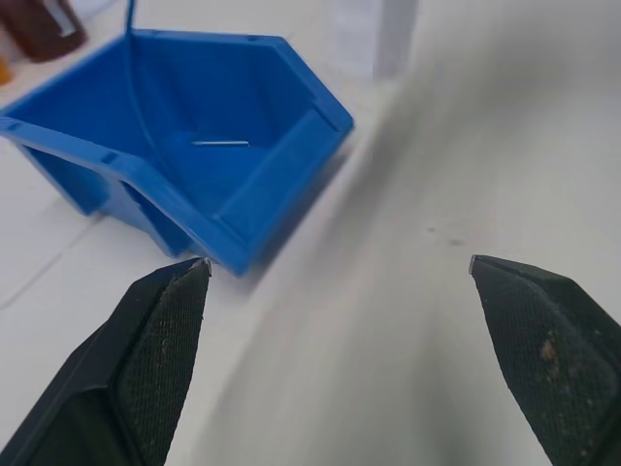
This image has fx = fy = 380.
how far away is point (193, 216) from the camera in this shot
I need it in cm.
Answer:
Looks like 16.1 cm.
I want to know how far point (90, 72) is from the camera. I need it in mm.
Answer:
It's roughly 239 mm from the lens.
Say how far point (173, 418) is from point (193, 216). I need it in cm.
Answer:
Around 10.0 cm.
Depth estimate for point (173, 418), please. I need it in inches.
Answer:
Depth: 2.9 in.
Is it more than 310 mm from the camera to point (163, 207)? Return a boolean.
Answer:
False
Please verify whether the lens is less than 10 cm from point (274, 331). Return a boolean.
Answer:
False
